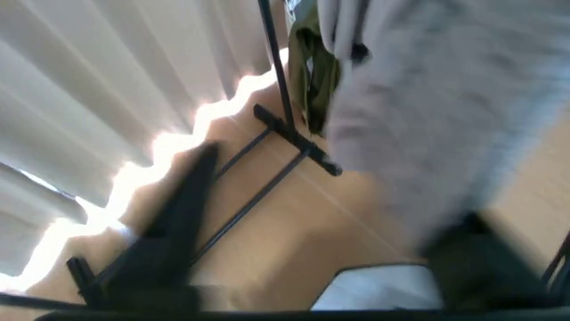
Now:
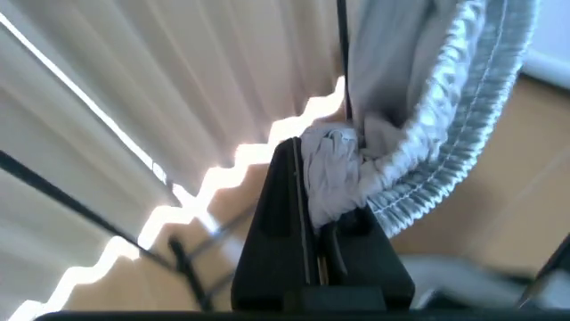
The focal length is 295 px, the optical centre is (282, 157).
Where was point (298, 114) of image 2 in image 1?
[229, 98]
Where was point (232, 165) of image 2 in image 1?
[150, 163]
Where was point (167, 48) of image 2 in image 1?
[7, 4]
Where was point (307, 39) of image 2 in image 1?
[228, 2]
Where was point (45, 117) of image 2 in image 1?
out of view
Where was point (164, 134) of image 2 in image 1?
[38, 130]
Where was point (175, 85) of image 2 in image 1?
[35, 60]
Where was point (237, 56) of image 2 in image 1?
[130, 22]
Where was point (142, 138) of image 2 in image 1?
[0, 137]
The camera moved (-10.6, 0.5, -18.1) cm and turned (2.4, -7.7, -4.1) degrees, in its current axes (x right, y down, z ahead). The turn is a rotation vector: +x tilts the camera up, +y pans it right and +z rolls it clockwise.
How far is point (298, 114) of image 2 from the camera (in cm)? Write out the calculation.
Match in image 1: (229, 98)
Lens distortion: small
Without the rotation = (229, 98) rotated by (-2.4, 7.7, 4.1) degrees = (273, 109)
Disparity in x = 273 − 298 = -25 px
Pixels from centre = 273 − 282 = -9 px
Depth = (focal length × move right − pixels from centre × move ahead) / disparity = (295 × (-10.6) − (-9) × (-18.1)) / (-25) = (-3127 − 162.9) / (-25) = -3289.9 / (-25) = 131.6 cm
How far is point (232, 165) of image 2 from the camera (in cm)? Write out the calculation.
Match in image 1: (150, 163)
Lens distortion: small
Without the rotation = (150, 163) rotated by (-2.4, 7.7, 4.1) degrees = (194, 167)
Disparity in x = 194 − 232 = -38 px
Pixels from centre = 194 − 282 = -88 px
Depth = (focal length × move right − pixels from centre × move ahead) / disparity = (295 × (-10.6) − (-88) × (-18.1)) / (-38) = (-3127 − 1592.8) / (-38) = -4719.8 / (-38) = 124.2 cm
